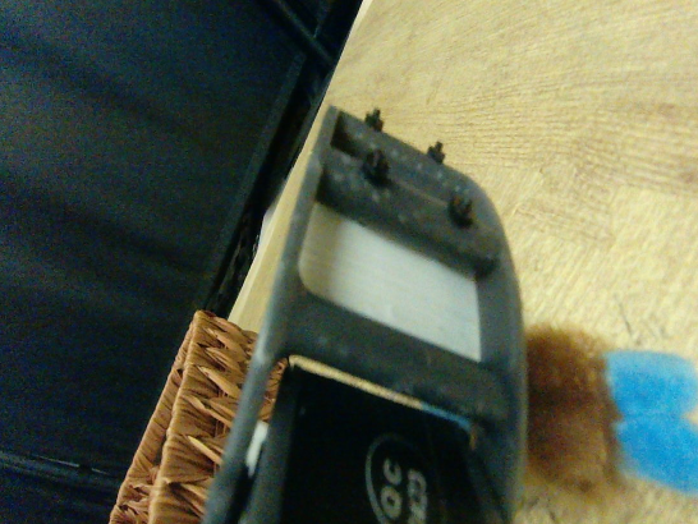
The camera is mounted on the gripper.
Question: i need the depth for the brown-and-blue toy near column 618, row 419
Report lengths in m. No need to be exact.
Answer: Along the camera's viewing axis, the brown-and-blue toy near column 618, row 419 is 0.10 m out.

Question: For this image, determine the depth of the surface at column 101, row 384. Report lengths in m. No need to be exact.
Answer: The distance between the lens and the surface at column 101, row 384 is 0.61 m.

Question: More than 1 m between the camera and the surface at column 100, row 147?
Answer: no

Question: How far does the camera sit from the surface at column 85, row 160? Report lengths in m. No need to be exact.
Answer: The range from the camera to the surface at column 85, row 160 is 0.55 m.

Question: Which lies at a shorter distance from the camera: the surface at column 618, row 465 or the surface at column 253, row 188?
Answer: Of the surface at column 618, row 465 and the surface at column 253, row 188, nearest the camera position is the surface at column 618, row 465.

